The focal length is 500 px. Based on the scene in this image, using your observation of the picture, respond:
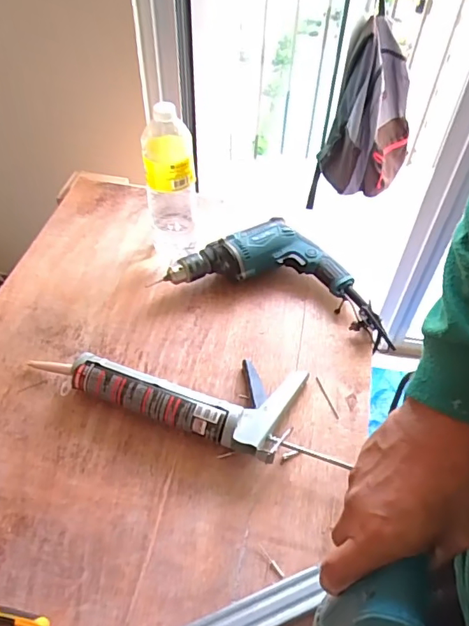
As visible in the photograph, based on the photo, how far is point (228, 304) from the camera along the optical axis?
799mm

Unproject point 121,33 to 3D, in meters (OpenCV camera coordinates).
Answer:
(-0.253, -0.625, 1.108)

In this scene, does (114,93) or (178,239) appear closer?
(178,239)

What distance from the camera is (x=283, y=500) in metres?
0.600

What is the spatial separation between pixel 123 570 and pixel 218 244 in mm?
469

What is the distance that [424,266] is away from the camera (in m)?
1.402

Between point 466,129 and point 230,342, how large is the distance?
2.393ft

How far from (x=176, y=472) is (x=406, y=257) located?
1.006m

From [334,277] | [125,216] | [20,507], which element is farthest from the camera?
[125,216]

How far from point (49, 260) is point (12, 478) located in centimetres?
38.1

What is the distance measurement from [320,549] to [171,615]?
0.177 meters

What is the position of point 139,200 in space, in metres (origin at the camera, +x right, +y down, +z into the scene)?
(-0.182, -0.215, 0.945)

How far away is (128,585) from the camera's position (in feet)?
1.762

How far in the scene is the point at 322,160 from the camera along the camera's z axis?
153.1cm

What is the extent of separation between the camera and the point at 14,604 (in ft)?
1.701

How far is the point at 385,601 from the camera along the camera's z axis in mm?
321

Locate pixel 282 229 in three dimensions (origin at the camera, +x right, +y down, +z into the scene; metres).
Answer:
(0.079, -0.138, 0.816)

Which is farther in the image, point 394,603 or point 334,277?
point 334,277

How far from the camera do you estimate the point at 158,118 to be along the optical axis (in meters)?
0.673

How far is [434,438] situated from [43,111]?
52.88 inches

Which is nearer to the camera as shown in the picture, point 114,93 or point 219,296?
point 219,296

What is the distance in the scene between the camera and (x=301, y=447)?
2.044 ft

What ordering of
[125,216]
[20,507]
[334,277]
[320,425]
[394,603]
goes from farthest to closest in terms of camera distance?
[125,216]
[334,277]
[320,425]
[20,507]
[394,603]
